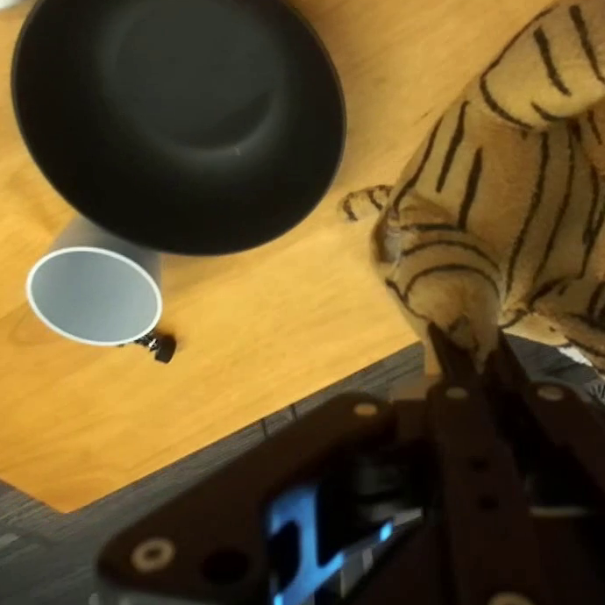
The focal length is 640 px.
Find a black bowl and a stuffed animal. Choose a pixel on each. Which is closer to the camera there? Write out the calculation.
Black bowl: pixel (177, 121), depth ~ 40.5 cm
Stuffed animal: pixel (532, 198), depth ~ 16.8 cm
Compare the depths: 16.8 < 40.5
Closer to the camera: stuffed animal
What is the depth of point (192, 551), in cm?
8.6
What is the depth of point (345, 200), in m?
0.439
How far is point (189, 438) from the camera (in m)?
0.625
